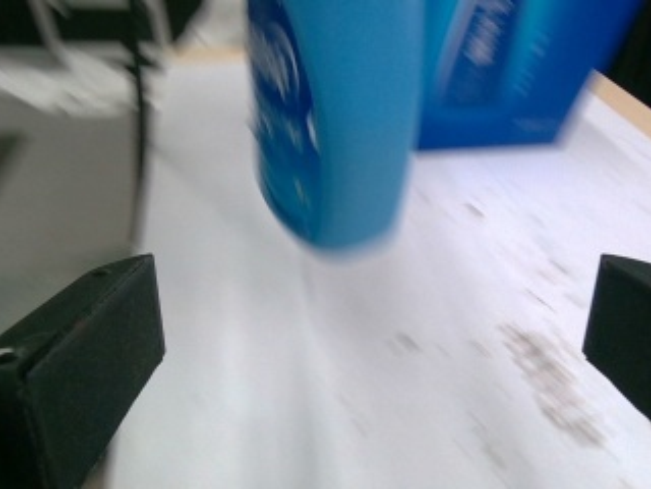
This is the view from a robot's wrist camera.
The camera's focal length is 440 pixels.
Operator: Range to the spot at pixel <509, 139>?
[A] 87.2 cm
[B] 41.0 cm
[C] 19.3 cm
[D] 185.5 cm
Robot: B
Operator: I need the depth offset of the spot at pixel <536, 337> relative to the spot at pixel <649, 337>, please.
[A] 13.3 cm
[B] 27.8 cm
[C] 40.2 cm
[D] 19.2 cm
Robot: D
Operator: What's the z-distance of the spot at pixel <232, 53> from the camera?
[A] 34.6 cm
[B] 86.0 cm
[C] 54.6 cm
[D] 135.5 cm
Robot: C
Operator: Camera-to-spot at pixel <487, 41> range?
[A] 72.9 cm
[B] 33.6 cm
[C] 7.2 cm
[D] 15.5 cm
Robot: B
